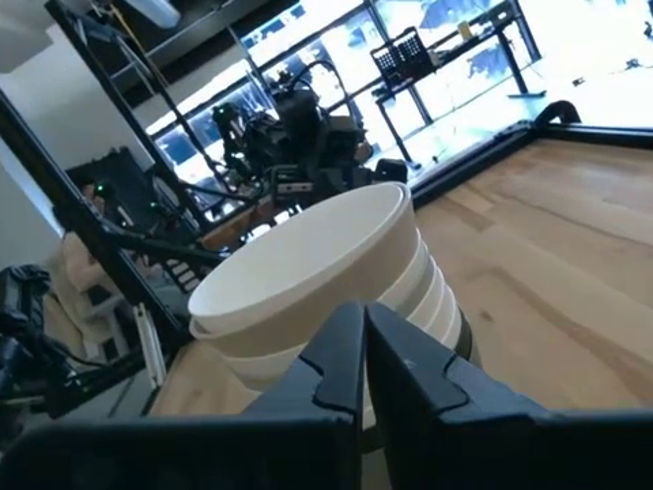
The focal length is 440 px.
shallower of the point at column 426, row 67 and the point at column 544, row 142 = the point at column 544, row 142
shallower of the point at column 362, row 53 and the point at column 199, row 266 = the point at column 199, row 266
shallower of the point at column 403, row 377 and the point at column 144, row 109 = the point at column 403, row 377
3D distance between the point at column 403, row 377 and the point at column 544, row 142 = 2.5 feet
depth at the point at column 23, row 198 = 10.1 feet
